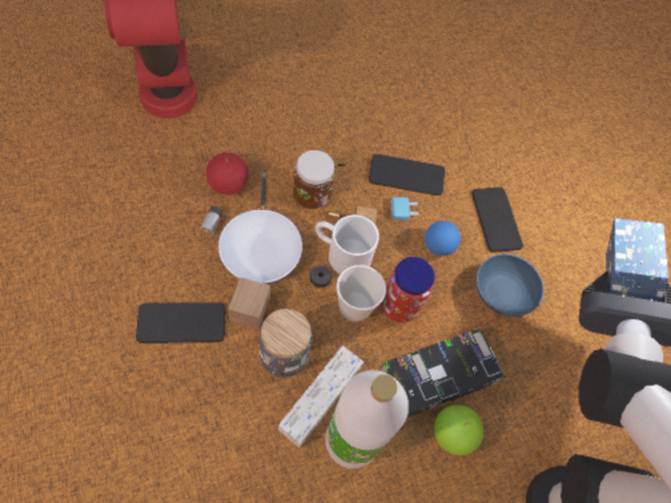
<question>Taking depth into account, what's the distance between the spot at pixel <233, 176> and the spot at pixel <164, 104>? In centimeters, please. Leave out the unit.</question>
<answer>24.5</answer>
<question>what is distance of the spot at pixel <233, 176> to the camera
In centimeters, please. Leave out the unit.</question>
<answer>115.3</answer>
<question>How far does the jar @ <408, 289> sit from the block @ <249, 302>? In centimeters, please. Leave out the unit.</question>
<answer>26.6</answer>
<question>What's the distance between the phone @ <497, 220> and the spot at pixel <509, 212>? In centimeters, please. Leave out the unit.</question>
<answer>3.3</answer>
<question>The phone @ <497, 220> and the spot at pixel <297, 17>: which is further from the camera?</question>
<answer>spot at pixel <297, 17></answer>
<question>What is the depth value of the jar @ <408, 289>? In centimeters, please. Leave out the unit.</question>
<answer>100.6</answer>
